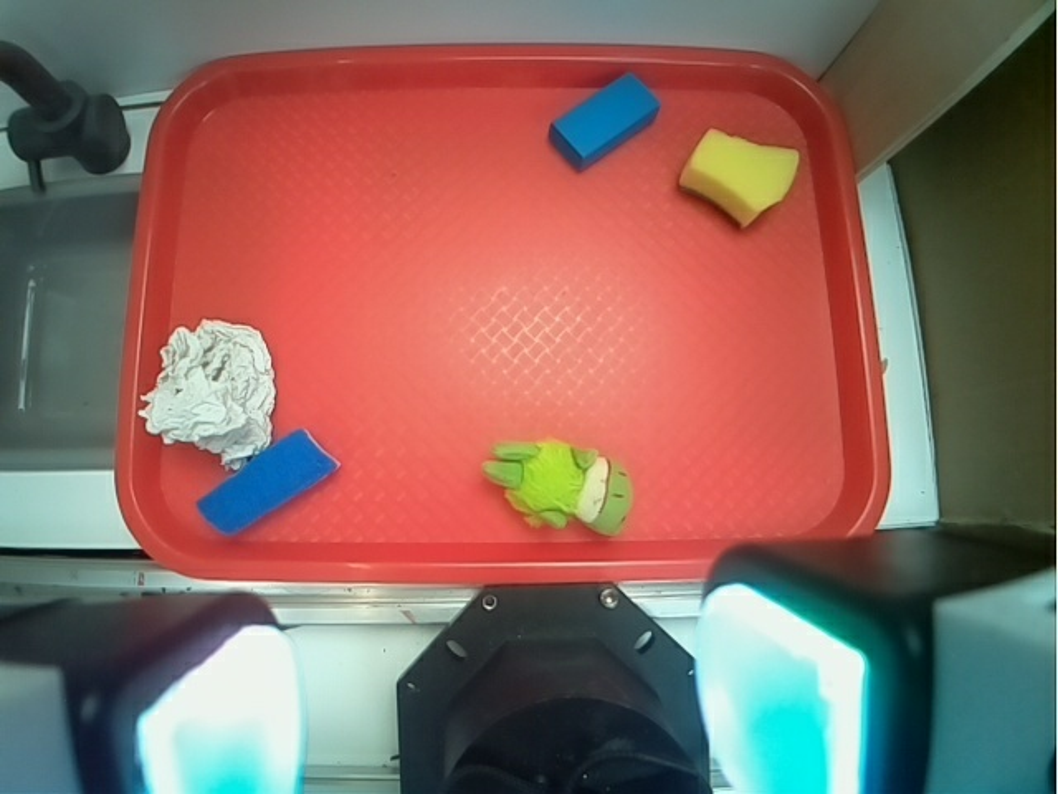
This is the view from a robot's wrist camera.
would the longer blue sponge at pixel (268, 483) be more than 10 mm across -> yep
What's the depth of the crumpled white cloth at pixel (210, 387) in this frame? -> 282 mm
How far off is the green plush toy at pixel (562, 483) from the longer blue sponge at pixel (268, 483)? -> 154 mm
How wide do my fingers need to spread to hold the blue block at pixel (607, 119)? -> 33 mm
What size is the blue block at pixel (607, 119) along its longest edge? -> 67 mm
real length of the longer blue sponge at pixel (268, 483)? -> 73 mm
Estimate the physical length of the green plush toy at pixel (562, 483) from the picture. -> 77 mm
